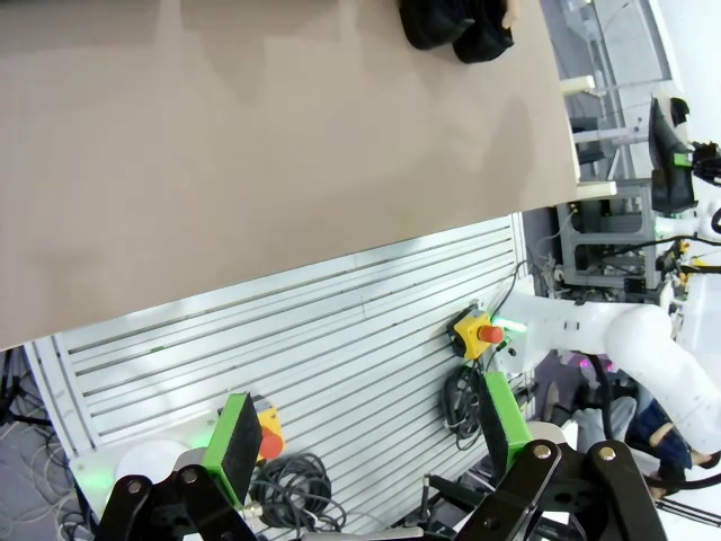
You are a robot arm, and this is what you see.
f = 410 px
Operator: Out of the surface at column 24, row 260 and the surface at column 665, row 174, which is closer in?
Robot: the surface at column 24, row 260
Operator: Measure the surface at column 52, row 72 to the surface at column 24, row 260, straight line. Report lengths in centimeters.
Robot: 18.9 centimetres
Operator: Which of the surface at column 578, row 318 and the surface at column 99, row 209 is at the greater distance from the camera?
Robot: the surface at column 578, row 318
